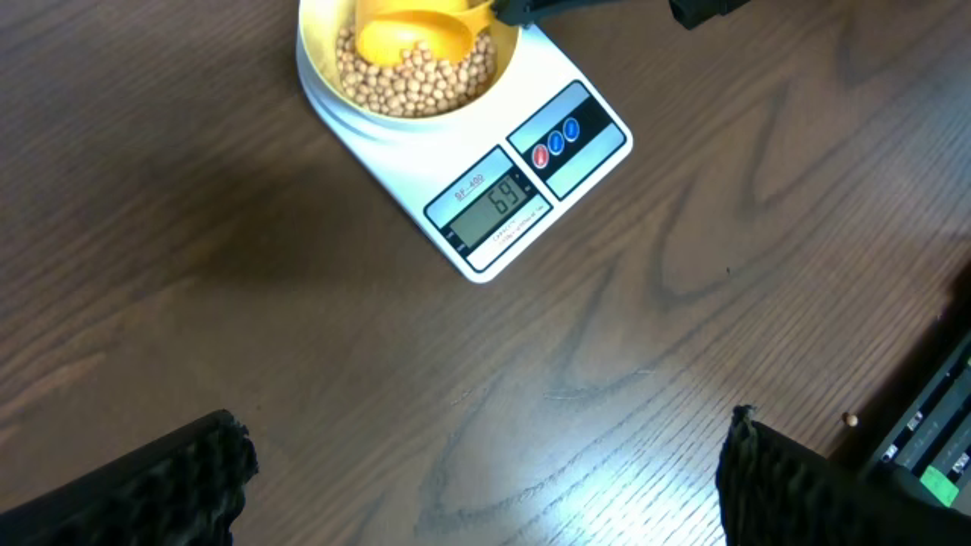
With a tolerance of 2 in, is the gripper pointed at the yellow scoop @ [399, 23]? Write 1 for yes and 0 for no.
0

In the approach direction, what's the distance between the fingertips and the yellow scoop @ [399, 23] (inches)? A rough figure will do. Answer in a sentence.
Along the tool axis, the yellow scoop @ [399, 23] sits beyond the tool tip by 10 in.

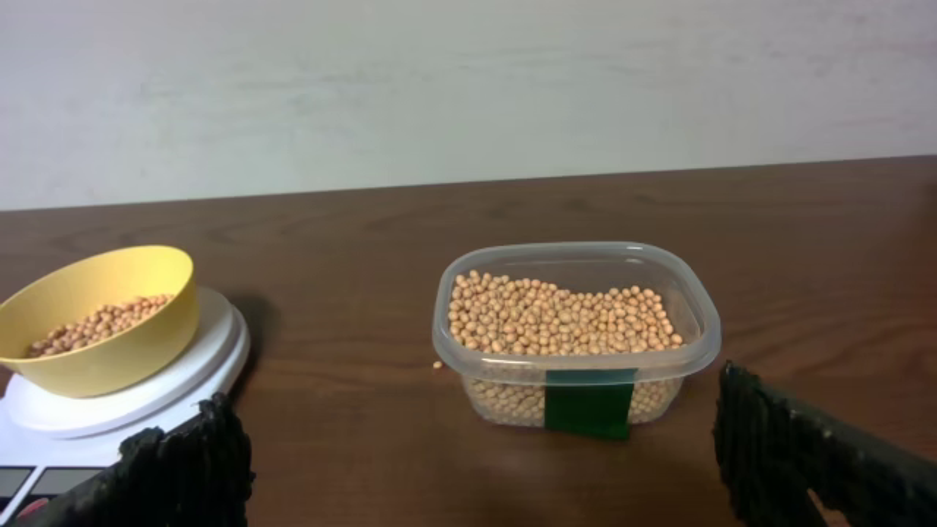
In the approach direction, what's the distance between the fingertips and the scale @ [63, 432] (inches)? A rough figure will do. Answer in a sentence.
Along the tool axis, the scale @ [63, 432] sits beyond the tool tip by 6 in.

